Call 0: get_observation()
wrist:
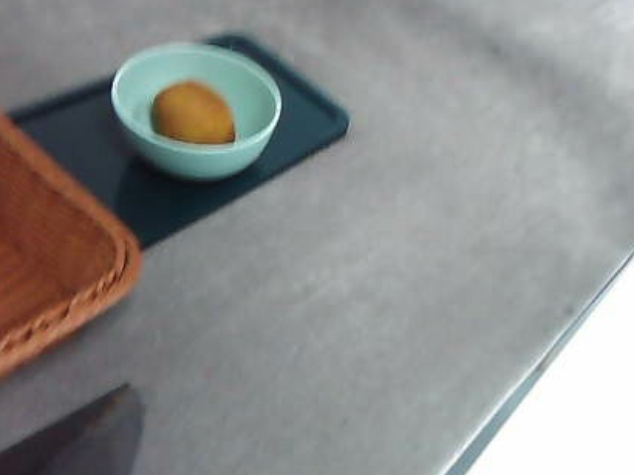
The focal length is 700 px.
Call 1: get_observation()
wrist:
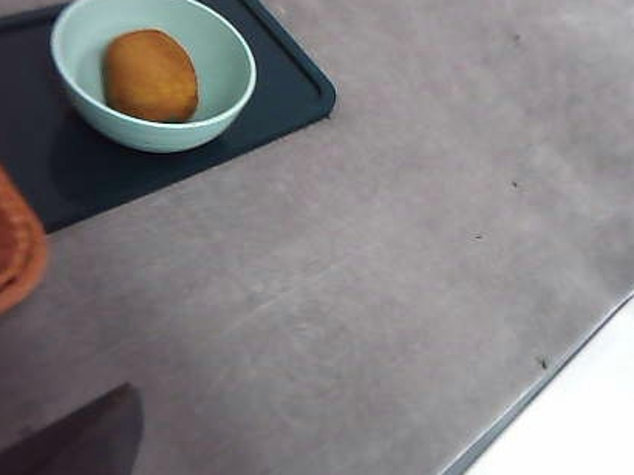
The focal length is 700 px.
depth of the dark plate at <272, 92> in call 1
53.5cm
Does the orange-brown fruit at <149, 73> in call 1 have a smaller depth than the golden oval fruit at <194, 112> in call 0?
yes
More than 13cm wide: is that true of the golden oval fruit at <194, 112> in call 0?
no
